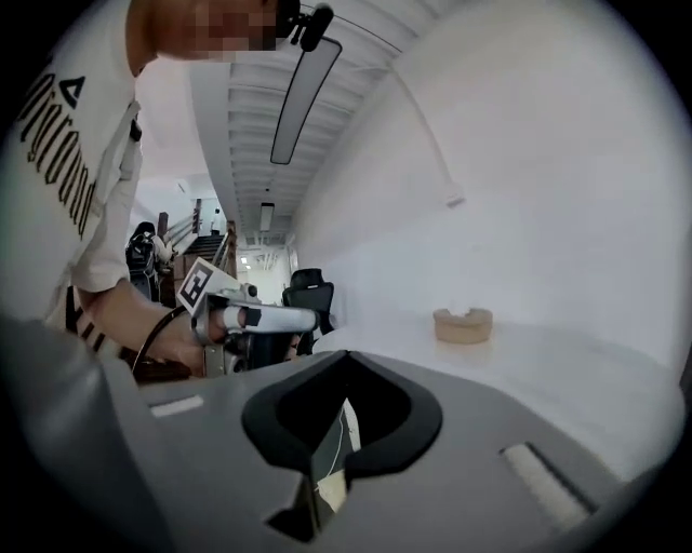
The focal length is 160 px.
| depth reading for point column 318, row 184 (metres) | 2.04 |
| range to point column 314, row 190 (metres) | 2.20 |
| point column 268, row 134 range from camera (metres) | 1.33 |
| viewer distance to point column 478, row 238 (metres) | 0.57 |
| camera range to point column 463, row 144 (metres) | 0.54 |
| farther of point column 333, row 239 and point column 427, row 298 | point column 333, row 239 |
